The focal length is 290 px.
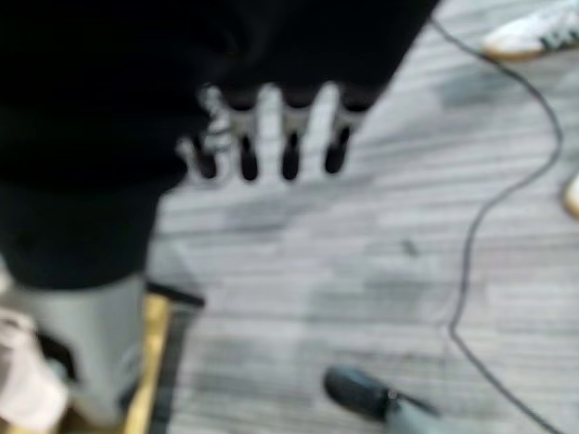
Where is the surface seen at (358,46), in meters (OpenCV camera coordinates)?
(0.020, -0.048, 0.087)

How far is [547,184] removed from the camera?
1.853 feet

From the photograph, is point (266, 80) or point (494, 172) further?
point (494, 172)

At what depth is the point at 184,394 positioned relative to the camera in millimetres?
627

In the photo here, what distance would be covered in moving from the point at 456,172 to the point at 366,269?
27.2cm

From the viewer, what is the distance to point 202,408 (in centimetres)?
60.2

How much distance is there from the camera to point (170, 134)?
76mm

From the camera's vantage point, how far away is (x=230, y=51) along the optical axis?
0.236 ft

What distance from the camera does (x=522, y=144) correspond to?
0.608 meters

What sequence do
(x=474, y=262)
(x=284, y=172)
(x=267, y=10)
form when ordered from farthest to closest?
(x=474, y=262) > (x=284, y=172) > (x=267, y=10)

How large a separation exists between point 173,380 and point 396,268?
555mm

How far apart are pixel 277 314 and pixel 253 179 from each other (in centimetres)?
51.6

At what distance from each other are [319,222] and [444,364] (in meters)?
0.359

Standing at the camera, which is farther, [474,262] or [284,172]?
[474,262]

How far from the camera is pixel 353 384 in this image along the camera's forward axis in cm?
50.7

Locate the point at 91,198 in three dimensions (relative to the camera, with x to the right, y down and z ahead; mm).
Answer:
(-51, -5, 73)

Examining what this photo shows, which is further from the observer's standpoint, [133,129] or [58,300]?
[58,300]

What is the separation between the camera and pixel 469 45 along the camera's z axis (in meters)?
0.747

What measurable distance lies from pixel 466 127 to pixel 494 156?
89mm

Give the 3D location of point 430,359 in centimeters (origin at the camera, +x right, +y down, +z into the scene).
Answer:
(24.4, 24.8, 51.3)

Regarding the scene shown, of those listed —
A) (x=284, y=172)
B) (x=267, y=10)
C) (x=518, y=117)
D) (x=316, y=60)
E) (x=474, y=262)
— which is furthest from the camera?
(x=518, y=117)

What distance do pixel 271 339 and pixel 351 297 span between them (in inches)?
7.56

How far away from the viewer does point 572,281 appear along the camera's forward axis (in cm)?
49.5
